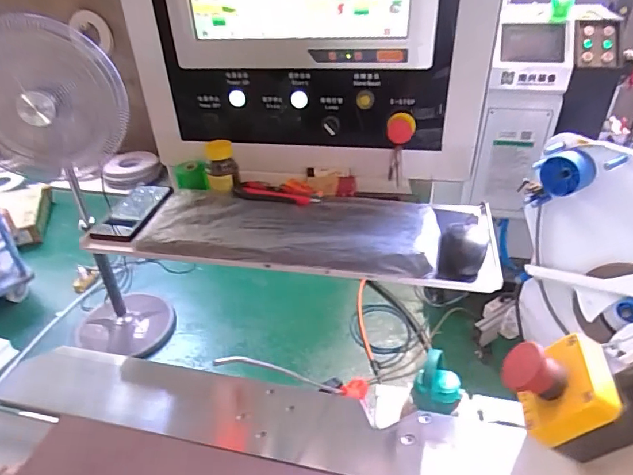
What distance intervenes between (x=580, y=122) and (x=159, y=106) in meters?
1.65

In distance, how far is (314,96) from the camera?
79.4 centimetres

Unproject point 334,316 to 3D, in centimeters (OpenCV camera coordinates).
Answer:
(8.8, 37.9, 216.8)

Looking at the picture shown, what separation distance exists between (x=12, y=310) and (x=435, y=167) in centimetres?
241.3

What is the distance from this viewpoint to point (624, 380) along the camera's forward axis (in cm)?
33.1

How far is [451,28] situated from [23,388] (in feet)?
2.74

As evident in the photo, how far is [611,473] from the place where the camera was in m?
0.33

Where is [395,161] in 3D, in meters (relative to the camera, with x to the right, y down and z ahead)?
(0.136, -0.130, 0.780)

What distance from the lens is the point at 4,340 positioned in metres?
2.14

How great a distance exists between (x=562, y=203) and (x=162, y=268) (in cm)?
202.6

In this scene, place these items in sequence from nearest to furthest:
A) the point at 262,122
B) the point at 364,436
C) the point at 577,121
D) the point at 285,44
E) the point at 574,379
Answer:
the point at 574,379
the point at 364,436
the point at 285,44
the point at 262,122
the point at 577,121

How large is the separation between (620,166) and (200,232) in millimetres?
1262

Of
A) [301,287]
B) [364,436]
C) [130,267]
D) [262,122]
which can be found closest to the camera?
[364,436]

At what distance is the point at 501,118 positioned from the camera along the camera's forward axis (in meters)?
1.72

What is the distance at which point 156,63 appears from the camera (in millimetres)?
923

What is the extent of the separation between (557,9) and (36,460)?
1.94 m

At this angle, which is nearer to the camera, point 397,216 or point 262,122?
point 397,216

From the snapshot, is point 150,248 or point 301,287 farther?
point 301,287

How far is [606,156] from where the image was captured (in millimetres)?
1388

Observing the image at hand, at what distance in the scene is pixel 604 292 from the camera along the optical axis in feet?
4.92

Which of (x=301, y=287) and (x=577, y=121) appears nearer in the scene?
(x=577, y=121)

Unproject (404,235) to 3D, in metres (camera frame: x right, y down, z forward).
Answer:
(0.130, -0.003, 0.669)

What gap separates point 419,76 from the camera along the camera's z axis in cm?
73.2
